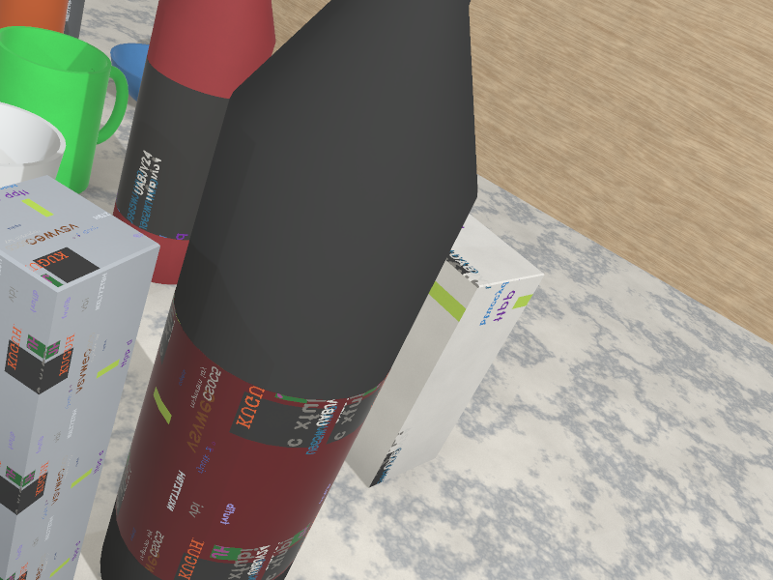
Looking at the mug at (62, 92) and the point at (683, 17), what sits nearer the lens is the mug at (62, 92).
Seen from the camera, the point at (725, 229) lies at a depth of 256.7 centimetres.
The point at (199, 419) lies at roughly 25.3 centimetres from the camera.
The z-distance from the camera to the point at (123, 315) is 21.4 centimetres.
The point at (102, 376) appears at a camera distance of 22.3 centimetres.
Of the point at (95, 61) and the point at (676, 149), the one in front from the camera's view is the point at (95, 61).
